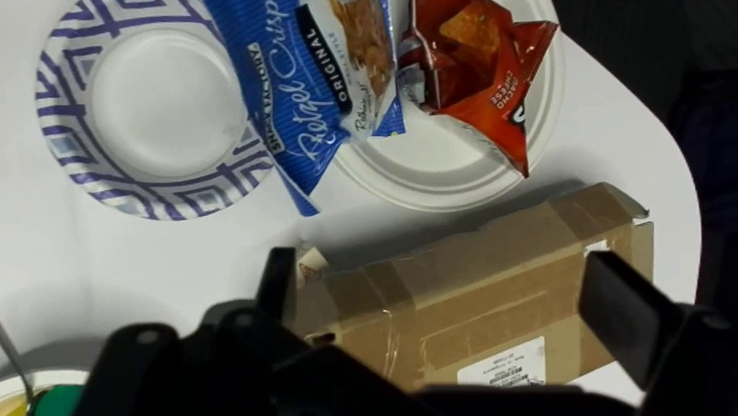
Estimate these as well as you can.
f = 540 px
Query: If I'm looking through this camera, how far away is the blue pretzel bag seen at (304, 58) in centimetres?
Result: 30.8 cm
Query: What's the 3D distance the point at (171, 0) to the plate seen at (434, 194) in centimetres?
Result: 22.7 cm
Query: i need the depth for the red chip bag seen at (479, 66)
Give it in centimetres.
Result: 36.8 cm
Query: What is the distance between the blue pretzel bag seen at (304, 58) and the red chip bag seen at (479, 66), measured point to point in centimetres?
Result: 12.7 cm
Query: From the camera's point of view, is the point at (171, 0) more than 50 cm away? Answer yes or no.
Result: no
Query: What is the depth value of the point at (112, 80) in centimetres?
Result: 33.7 cm
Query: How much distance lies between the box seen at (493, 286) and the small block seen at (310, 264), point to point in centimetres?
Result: 12.5 cm
